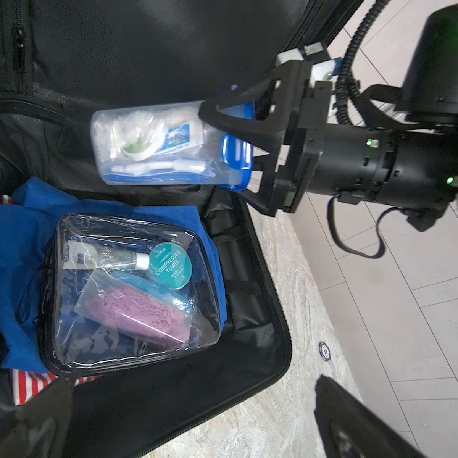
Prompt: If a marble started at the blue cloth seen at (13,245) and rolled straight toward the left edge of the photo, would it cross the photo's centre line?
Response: no

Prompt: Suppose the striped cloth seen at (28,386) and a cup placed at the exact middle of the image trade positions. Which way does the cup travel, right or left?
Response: left

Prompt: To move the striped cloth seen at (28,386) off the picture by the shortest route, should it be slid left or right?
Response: left

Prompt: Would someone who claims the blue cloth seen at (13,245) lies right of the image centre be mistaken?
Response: yes

